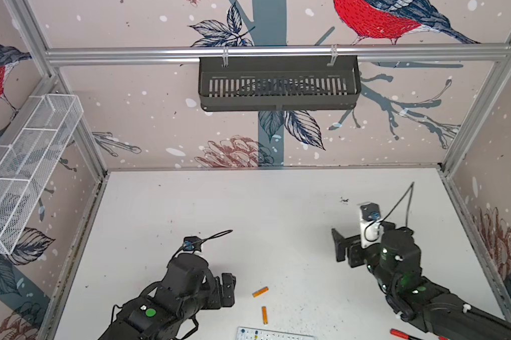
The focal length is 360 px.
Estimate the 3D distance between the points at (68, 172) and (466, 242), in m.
1.21
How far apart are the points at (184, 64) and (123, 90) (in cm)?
20.6
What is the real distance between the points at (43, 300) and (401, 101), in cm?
117.3
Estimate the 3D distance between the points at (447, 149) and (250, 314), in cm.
86.3
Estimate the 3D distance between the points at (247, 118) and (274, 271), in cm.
48.4
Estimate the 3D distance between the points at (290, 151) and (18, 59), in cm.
81.1
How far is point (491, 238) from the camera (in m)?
1.05
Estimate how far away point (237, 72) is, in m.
0.98
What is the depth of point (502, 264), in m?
1.01
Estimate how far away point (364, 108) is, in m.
1.12
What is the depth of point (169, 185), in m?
1.22
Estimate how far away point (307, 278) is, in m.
0.99
